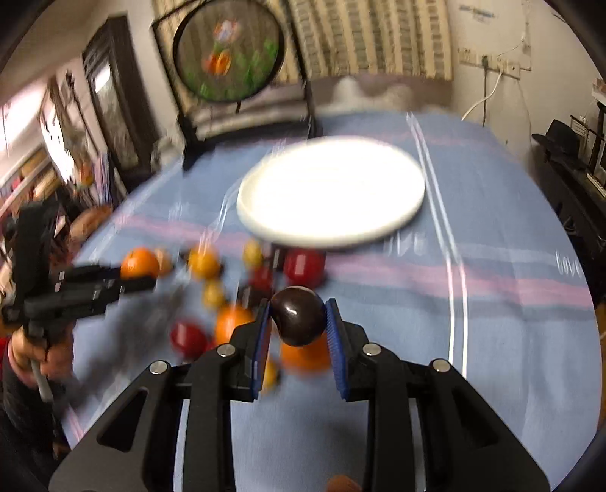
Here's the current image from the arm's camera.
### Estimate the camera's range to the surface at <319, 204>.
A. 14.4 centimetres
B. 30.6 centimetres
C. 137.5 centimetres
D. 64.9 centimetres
B. 30.6 centimetres

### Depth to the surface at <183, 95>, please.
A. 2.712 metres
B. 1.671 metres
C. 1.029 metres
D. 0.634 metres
C. 1.029 metres

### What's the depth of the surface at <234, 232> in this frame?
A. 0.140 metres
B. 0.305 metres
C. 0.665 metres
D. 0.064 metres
B. 0.305 metres

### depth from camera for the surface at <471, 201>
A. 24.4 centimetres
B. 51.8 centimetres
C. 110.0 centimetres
A. 24.4 centimetres

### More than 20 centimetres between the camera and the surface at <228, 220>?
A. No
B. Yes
B. Yes

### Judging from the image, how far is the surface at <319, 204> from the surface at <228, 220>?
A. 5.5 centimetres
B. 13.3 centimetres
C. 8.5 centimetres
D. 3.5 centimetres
B. 13.3 centimetres

